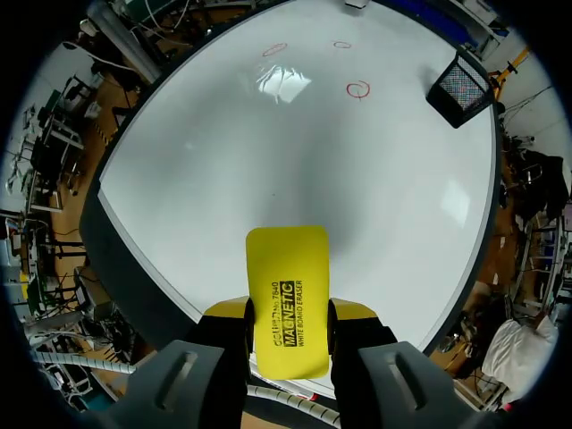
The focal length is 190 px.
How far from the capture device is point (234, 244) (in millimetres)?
187

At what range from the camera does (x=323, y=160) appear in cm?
19.0

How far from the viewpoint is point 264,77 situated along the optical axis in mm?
204

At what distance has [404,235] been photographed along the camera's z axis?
179mm

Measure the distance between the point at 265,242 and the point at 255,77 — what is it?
0.23m

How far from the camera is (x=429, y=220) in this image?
0.18m

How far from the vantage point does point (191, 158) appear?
7.81 inches

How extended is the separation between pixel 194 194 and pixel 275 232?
0.14m

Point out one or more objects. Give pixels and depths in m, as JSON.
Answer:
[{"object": "eraser", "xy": [286, 278], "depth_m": 0.101}]

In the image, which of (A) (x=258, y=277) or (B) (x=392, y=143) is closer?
(A) (x=258, y=277)

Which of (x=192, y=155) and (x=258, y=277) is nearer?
(x=258, y=277)

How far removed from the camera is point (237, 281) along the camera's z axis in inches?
7.22

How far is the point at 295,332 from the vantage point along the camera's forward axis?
0.310ft

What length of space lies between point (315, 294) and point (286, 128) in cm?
17.4

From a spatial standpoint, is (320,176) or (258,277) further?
(320,176)

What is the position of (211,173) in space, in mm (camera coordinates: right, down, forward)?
(-89, -50, 195)

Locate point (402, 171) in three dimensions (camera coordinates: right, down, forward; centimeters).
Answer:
(12.9, -5.5, 18.5)

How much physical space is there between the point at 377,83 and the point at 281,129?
0.16 metres
